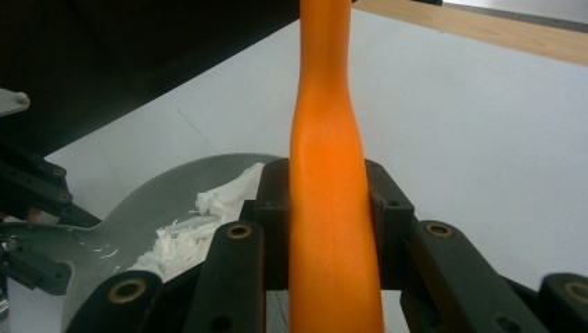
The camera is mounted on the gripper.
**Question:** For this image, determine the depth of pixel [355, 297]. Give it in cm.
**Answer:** Measured from the camera, pixel [355, 297] is 6.9 cm away.

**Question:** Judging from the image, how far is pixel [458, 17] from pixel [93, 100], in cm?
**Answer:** Straight-line distance, pixel [458, 17] to pixel [93, 100]: 89.9 cm.

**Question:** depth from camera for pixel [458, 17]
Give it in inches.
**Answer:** Pixel [458, 17] has a depth from the camera of 16.3 in.

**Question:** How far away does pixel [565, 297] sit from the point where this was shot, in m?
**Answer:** Pixel [565, 297] lies at roughly 0.053 m from the camera.

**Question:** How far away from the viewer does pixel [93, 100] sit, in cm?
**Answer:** Pixel [93, 100] sits 84.2 cm from the camera.

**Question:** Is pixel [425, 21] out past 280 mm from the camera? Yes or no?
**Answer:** yes

